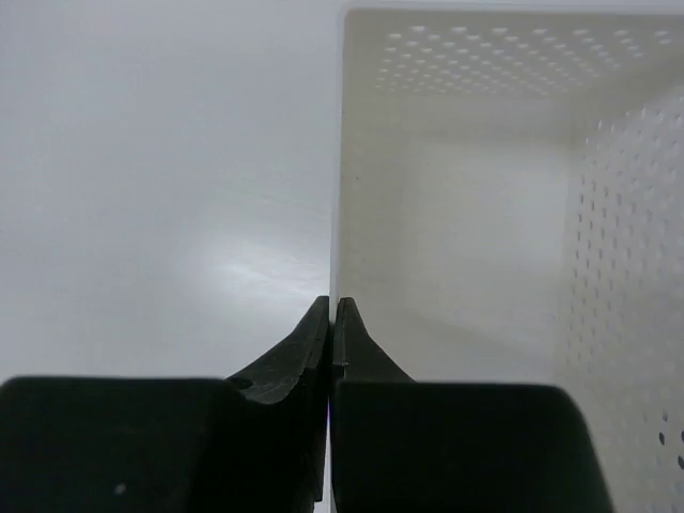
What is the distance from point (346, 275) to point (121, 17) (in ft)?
1.159

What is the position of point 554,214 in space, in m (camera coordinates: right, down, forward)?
(0.102, -0.020, 0.211)

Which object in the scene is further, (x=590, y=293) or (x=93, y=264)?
(x=93, y=264)

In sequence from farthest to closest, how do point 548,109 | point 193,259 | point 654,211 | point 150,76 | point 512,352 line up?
point 150,76 > point 193,259 > point 512,352 > point 548,109 > point 654,211

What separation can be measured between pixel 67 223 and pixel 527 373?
0.382 m

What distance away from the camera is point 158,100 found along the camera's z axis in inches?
14.50

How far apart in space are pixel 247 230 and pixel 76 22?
0.868 feet

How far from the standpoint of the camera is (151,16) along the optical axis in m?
0.379

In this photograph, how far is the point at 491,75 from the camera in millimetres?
173

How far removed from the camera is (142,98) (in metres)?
0.370

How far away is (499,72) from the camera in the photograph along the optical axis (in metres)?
0.171

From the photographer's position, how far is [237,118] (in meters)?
0.358

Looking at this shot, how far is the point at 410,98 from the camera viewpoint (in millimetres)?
202

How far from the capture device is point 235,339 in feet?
1.098

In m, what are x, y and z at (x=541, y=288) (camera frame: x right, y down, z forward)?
(0.098, 0.018, 0.217)

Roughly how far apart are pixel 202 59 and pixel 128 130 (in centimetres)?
9.1

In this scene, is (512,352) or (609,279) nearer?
(609,279)

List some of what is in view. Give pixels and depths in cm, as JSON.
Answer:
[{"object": "white perforated plastic bin", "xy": [481, 55], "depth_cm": 15.4}]
